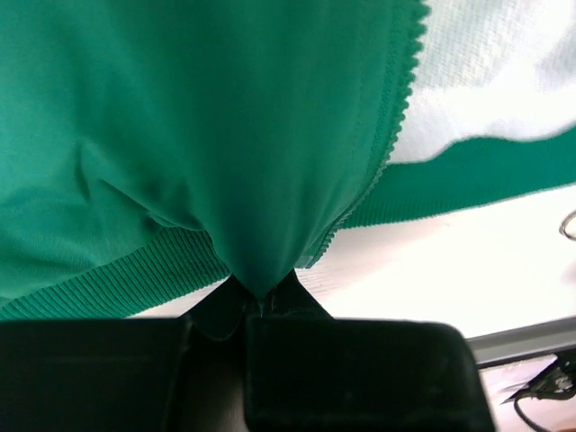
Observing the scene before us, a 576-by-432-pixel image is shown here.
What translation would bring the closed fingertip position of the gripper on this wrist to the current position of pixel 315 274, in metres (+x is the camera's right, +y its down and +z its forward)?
(0.021, 0.009, 0.017)

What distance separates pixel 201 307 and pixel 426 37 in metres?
0.094

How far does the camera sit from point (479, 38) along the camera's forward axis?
0.100 m

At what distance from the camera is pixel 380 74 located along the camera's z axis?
0.099m

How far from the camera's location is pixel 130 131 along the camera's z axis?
98 millimetres

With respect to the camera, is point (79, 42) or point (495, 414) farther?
point (495, 414)

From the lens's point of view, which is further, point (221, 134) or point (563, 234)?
point (563, 234)

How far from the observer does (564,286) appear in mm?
216

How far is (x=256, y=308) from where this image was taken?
0.087 meters

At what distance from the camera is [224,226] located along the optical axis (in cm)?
11.3

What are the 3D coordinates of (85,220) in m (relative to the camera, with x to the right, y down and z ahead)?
(-0.063, 0.000, 0.112)

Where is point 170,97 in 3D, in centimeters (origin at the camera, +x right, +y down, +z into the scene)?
(-2.8, -3.1, 9.0)

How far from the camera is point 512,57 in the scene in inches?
4.25

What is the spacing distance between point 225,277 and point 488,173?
11.2 cm

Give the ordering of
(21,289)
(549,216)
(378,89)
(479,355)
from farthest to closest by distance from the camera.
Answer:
(479,355) > (549,216) > (21,289) > (378,89)

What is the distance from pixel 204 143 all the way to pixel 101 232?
0.047 m

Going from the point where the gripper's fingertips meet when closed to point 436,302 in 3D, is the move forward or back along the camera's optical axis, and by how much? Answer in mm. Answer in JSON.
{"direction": "forward", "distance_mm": 54}

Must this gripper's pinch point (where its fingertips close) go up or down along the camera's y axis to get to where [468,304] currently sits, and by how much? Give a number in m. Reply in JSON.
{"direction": "down", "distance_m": 0.035}

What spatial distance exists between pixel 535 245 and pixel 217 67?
7.15 inches

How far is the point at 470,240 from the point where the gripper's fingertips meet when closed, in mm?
99

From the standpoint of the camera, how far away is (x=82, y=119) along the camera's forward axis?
0.094 meters

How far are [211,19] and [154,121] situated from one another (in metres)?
0.031

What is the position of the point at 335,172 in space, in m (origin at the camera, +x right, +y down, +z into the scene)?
(0.018, -0.015, 0.115)

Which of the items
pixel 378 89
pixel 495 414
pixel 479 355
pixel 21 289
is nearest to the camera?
pixel 378 89

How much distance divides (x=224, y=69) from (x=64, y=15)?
3.6 cm

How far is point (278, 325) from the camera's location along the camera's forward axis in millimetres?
34

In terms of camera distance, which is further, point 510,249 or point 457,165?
point 510,249
